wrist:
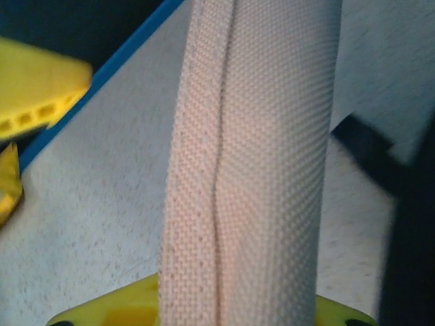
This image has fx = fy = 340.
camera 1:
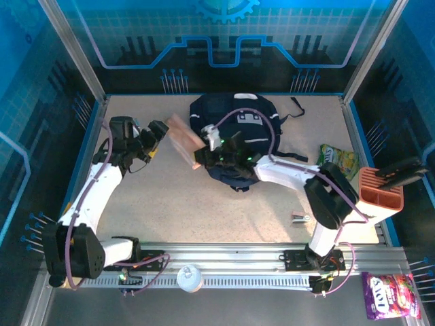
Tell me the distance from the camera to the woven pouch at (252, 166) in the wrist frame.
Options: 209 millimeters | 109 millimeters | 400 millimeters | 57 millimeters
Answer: 57 millimeters
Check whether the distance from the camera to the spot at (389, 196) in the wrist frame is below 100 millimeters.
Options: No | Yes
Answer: No
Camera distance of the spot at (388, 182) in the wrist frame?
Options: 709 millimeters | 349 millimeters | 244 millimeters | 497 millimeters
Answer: 244 millimeters
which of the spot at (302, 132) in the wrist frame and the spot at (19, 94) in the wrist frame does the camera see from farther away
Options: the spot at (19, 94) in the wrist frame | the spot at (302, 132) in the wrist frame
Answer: the spot at (19, 94) in the wrist frame
